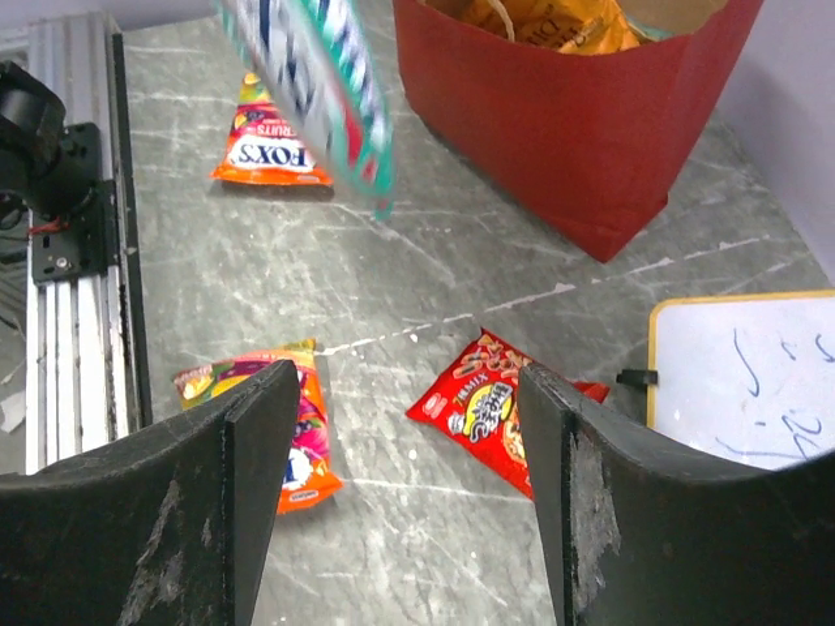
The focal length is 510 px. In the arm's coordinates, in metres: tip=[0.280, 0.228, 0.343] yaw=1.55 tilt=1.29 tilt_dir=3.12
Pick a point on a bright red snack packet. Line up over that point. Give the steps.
Bright red snack packet: at (471, 401)
Spot straight below the gripper: (414, 477)
Offset right in the image ≈ 0.049 m
Offset up in the image ≈ 0.061 m
Image right, in the arm's axes = (cos(yaw), sin(yaw)) = (cos(1.55), sin(1.55)) = (0.021, 1.000)
Image up, in the arm's axes = (-sin(yaw), cos(yaw)) = (-1.000, 0.021)
Move = offset right × image right + offset up × image up = 0.049 × (0.021, 1.000) + 0.061 × (-1.000, 0.021) = (-0.060, 0.050) m
Goal = tip + move = (0.280, 0.228) + (-0.060, 0.050) = (0.220, 0.278) m
Length of the move = √((-0.060)² + 0.050²) = 0.078 m
Lined up already (within 0.02 m)? 0.078 ≥ 0.02, so no
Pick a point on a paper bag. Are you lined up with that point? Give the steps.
Paper bag: at (587, 137)
Spot straight below the gripper: (414, 477)
Offset right in the image ≈ 0.128 m
Offset up in the image ≈ 0.232 m
Image right, in the arm's axes = (cos(yaw), sin(yaw)) = (cos(1.55), sin(1.55)) = (0.021, 1.000)
Image up, in the arm's axes = (-sin(yaw), cos(yaw)) = (-1.000, 0.021)
Move = offset right × image right + offset up × image up = 0.128 × (0.021, 1.000) + 0.232 × (-1.000, 0.021) = (-0.229, 0.133) m
Goal = tip + move = (0.280, 0.228) + (-0.229, 0.133) = (0.051, 0.361) m
Length of the move = √((-0.229)² + 0.133²) = 0.265 m
Lined up (within 0.02 m)? 0.265 ≥ 0.02, so no
